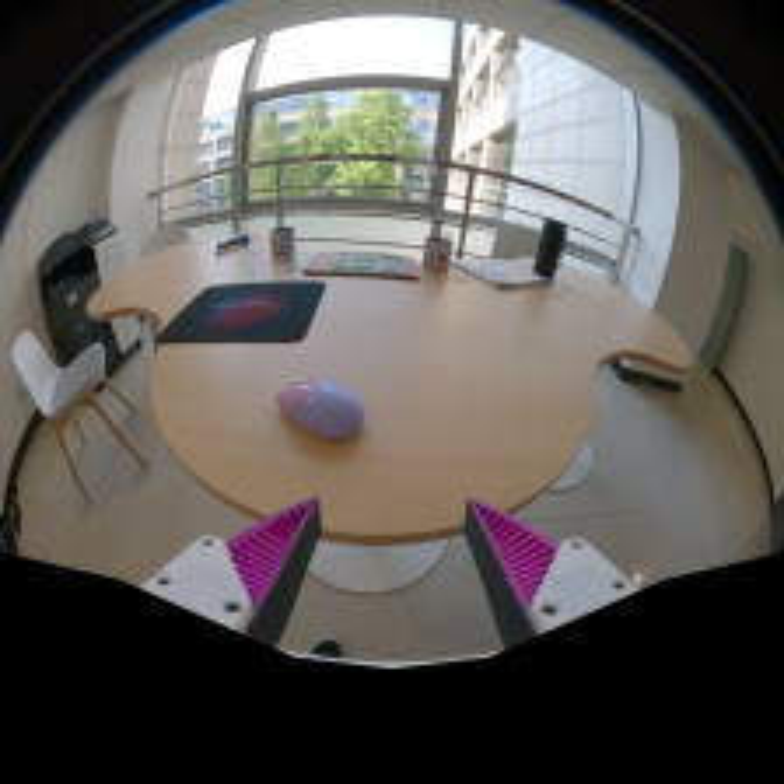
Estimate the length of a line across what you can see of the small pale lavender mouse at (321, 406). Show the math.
Physical size ≈ 5.5 cm
Edges: (309, 425), (338, 381)
Size in pixels = √((338 - 309)² + (425 - 381)²) = 53 px
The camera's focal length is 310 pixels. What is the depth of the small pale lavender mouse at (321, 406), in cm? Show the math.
Depth = focal length · physical size / size in pixels = 310 · 5.5 / 53 = 32.2 cm
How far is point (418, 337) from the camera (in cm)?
47.6
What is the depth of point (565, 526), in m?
0.994
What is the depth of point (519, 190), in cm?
162.9
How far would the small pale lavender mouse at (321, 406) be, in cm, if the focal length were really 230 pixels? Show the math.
Depth = focal length · physical size / size in pixels = 230 · 5.5 / 53 = 23.9 cm
